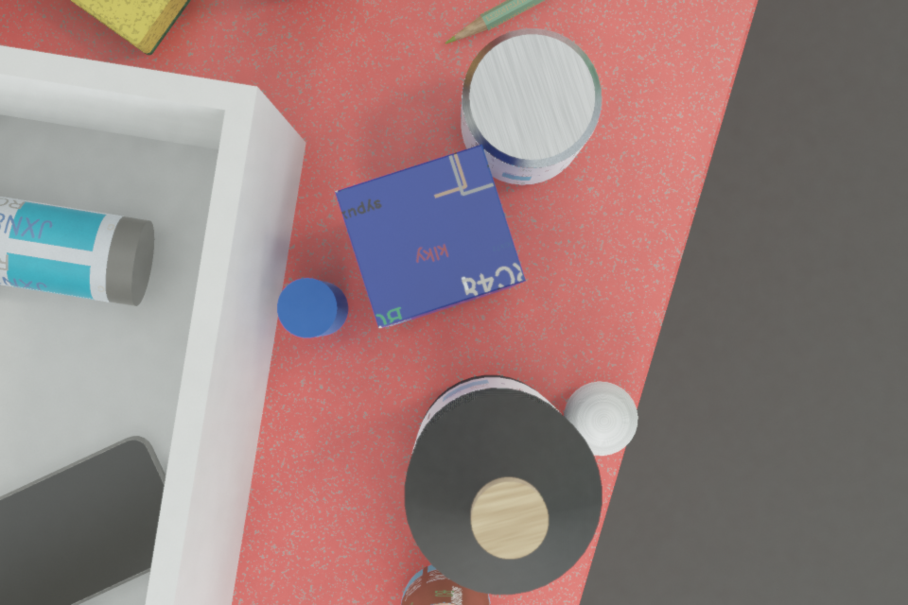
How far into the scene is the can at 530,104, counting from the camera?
Around 78.3 centimetres

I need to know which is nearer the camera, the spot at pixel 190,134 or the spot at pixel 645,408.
The spot at pixel 190,134

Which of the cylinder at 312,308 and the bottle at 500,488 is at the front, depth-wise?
The bottle

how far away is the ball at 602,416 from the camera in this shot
Around 84.8 centimetres

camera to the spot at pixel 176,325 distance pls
Around 88.9 centimetres

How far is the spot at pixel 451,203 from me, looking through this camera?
Around 70.5 centimetres

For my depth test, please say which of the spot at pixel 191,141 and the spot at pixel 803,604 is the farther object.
The spot at pixel 803,604

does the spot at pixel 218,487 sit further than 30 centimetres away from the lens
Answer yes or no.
Yes

